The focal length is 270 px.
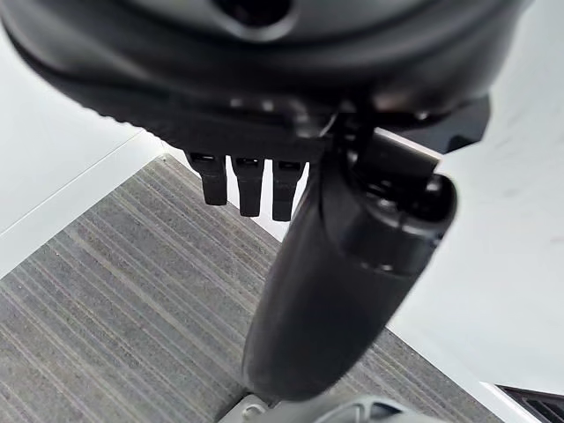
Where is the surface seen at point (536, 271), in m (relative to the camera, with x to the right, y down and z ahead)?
(0.233, 0.049, 0.253)

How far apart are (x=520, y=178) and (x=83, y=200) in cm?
73.7

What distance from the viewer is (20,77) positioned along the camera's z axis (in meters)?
0.358

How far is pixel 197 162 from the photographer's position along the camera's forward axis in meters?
0.105

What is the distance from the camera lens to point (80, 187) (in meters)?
0.561

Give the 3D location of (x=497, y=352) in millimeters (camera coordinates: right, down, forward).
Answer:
(339, 217, 439)

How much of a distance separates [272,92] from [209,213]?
0.634 m

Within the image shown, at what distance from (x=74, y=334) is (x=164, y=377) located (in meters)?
0.190

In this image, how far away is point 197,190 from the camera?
66.9 centimetres

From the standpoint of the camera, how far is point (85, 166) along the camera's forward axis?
1.783 feet

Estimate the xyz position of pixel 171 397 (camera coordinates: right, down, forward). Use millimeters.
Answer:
(-226, 331, 502)

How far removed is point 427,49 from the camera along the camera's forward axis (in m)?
0.044

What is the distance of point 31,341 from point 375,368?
2.271 feet

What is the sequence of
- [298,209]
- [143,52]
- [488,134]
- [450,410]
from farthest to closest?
[450,410] > [488,134] > [298,209] > [143,52]

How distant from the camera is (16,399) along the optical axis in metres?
0.458

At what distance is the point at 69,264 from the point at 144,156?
0.291 m

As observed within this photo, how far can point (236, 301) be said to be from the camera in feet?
1.935

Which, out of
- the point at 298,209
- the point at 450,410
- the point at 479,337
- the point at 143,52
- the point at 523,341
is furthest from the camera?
the point at 450,410

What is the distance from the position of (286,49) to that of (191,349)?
1.978ft

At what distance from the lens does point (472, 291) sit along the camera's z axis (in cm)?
34.7

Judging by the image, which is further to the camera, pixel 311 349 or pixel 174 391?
pixel 174 391

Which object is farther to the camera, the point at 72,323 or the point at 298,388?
the point at 72,323

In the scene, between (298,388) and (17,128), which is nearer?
(298,388)
